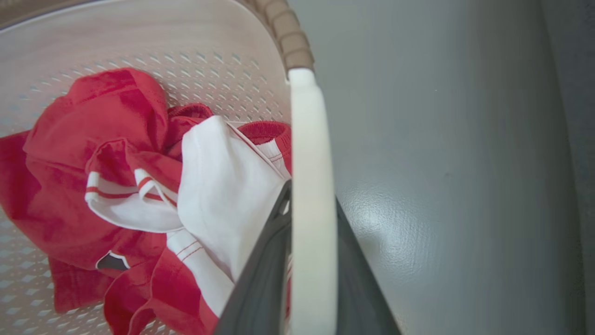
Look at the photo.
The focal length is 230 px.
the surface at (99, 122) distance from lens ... 15.2 cm
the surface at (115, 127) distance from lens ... 15.2 cm
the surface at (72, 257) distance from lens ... 17.8 cm
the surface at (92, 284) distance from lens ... 18.8 cm
